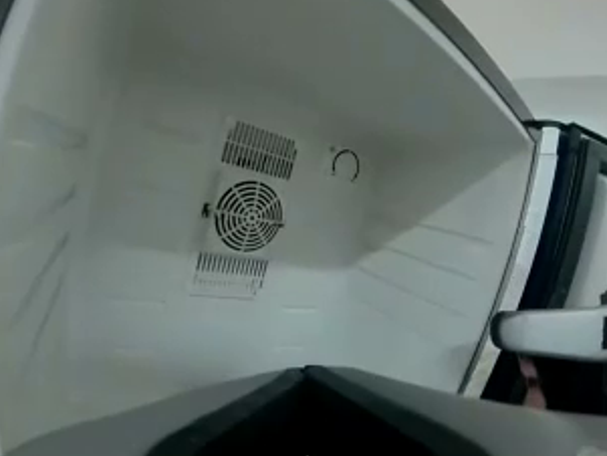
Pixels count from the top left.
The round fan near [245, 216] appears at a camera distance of 36 centimetres.
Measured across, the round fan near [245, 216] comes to 8 centimetres.
